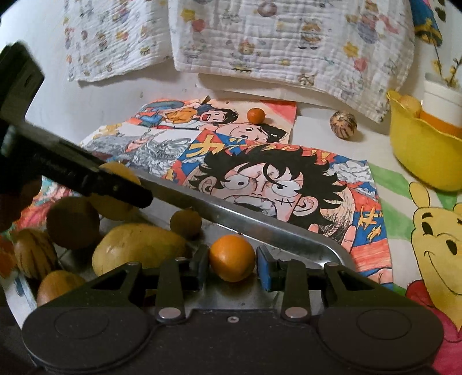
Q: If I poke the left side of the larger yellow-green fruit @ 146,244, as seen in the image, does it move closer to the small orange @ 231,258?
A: yes
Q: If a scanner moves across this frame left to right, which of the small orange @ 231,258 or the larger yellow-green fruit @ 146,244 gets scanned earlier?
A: the larger yellow-green fruit
